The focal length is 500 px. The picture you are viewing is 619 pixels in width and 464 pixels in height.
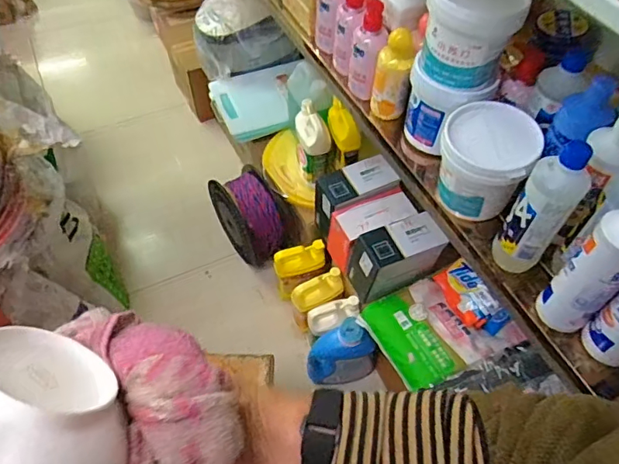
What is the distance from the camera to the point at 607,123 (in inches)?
23.01

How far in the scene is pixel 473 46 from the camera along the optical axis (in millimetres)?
648

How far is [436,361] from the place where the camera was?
109.1cm

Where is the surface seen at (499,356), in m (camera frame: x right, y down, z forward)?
(0.406, 0.267, 1.073)

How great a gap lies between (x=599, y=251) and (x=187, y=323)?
1207 mm

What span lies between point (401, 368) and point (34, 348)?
923 millimetres

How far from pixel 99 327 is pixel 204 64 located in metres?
1.47

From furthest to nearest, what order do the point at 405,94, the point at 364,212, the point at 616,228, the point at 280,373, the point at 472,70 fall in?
1. the point at 280,373
2. the point at 364,212
3. the point at 405,94
4. the point at 472,70
5. the point at 616,228

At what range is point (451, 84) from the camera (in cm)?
70.4

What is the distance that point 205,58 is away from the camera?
1642 mm

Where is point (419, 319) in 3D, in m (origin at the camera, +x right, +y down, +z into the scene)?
(0.250, 0.199, 1.140)

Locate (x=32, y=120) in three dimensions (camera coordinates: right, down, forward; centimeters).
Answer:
(-54.9, -22.0, 99.2)

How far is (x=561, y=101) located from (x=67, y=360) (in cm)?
61.9

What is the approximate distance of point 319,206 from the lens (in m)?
1.28

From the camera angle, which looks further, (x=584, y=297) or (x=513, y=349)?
(x=513, y=349)

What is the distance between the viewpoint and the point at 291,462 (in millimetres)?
339

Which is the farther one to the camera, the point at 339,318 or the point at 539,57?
the point at 339,318

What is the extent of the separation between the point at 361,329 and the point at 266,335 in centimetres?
37.8

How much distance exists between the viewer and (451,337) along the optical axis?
112.0 cm

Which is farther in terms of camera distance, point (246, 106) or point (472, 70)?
point (246, 106)

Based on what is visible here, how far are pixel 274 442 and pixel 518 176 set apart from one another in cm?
44.6

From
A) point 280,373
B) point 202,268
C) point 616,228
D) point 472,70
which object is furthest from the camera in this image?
point 202,268

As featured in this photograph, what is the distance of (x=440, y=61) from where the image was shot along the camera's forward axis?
0.70 meters
